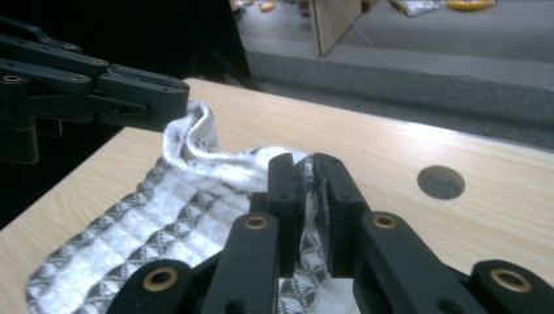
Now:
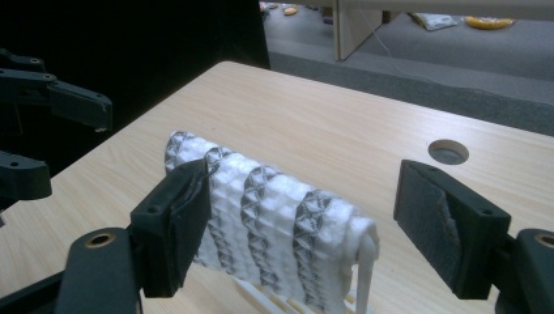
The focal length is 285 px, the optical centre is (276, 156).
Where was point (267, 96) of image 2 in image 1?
[233, 120]
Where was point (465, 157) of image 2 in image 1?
[461, 189]
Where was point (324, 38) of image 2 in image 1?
[304, 32]
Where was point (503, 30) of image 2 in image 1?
[486, 11]
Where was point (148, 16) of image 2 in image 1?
[109, 28]
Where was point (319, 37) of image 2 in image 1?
[298, 31]
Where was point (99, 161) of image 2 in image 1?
[46, 214]
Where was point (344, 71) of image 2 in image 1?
[326, 66]
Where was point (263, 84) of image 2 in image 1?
[229, 105]
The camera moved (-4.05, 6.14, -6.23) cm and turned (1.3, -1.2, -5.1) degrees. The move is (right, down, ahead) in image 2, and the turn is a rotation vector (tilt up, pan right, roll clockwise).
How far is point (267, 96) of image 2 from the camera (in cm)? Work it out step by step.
In image 1: (233, 120)
Lens distortion: small
With the camera's turn undone = (233, 120) rotated by (-1.3, 1.2, 5.1) degrees = (242, 123)
Shift in y = 123 - 96 = 27 px
Pixels from centre = 123 - 156 = -33 px
Depth = (focal length * move down - pixels from centre * move ahead) / shift = (285 * 6.14 - (-33) * (-6.23)) / 27 = (1749.9 - 205.59) / 27 = 1544.31 / 27 = 57.2 cm
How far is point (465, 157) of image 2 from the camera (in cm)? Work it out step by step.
In image 1: (461, 189)
Lens distortion: small
With the camera's turn undone = (461, 189) rotated by (-1.3, 1.2, 5.1) degrees = (466, 213)
Shift in y = 213 - 157 = 56 px
Pixels from centre = 213 - 156 = 57 px
Depth = (focal length * move down - pixels from centre * move ahead) / shift = (285 * 6.14 - 57 * (-6.23)) / 56 = (1749.9 - (-355.11)) / 56 = 2105.01 / 56 = 37.6 cm
